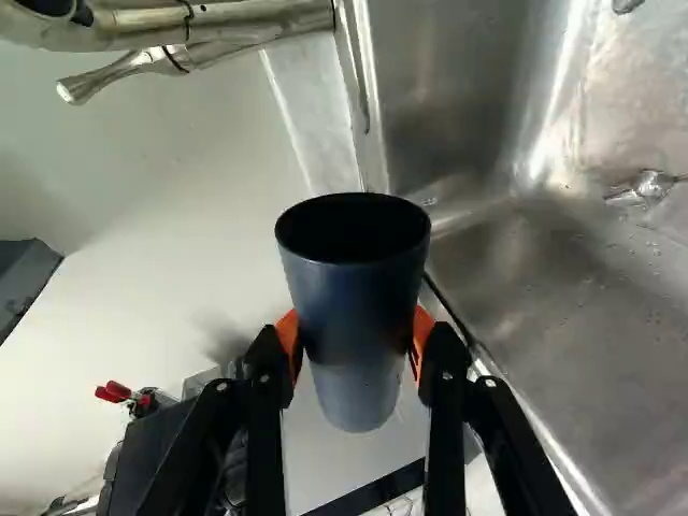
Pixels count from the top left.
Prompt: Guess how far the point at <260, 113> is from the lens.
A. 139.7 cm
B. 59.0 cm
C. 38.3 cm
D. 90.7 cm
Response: C

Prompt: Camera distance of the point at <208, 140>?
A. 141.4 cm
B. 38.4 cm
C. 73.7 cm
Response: B

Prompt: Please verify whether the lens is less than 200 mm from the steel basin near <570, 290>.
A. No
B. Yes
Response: A

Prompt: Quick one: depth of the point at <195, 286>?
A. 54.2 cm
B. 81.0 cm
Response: A

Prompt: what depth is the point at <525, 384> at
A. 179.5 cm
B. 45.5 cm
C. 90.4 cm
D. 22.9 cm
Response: D

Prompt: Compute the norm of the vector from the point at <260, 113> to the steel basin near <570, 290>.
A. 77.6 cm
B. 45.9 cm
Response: B

